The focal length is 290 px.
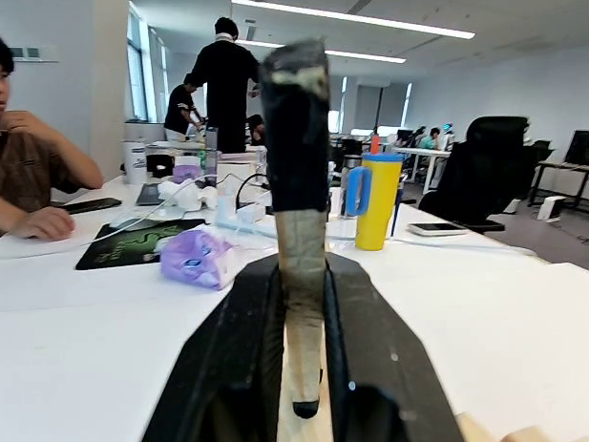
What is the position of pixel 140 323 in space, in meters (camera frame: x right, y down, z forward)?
(-0.199, 0.133, 0.370)

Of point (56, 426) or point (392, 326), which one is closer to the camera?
point (392, 326)

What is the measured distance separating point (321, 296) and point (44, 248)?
71.7 centimetres

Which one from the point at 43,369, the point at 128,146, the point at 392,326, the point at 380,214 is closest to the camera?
the point at 392,326

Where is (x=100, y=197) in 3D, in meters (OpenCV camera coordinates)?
(-0.669, -0.080, 1.022)

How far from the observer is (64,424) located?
0.763ft

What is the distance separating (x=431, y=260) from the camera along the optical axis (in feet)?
2.015

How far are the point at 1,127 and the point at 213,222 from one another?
74.9 centimetres

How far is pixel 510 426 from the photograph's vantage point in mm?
245

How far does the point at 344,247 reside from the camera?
2.161 feet

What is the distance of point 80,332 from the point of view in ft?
1.135

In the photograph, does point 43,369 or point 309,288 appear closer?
point 309,288

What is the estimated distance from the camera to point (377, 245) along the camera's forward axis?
0.653 meters

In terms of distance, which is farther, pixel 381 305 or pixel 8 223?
pixel 8 223

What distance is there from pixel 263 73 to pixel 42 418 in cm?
33.8

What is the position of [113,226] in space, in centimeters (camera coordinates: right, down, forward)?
(-43.6, 1.5, 70.5)

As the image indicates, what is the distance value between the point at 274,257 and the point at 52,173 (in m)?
1.308

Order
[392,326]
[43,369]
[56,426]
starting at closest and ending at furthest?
[392,326], [56,426], [43,369]

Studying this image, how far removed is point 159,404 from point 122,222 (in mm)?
782

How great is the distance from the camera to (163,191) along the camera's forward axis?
0.885 metres

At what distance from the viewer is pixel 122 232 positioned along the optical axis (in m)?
0.685

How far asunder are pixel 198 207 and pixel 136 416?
2.297ft

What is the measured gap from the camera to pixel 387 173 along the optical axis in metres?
0.603
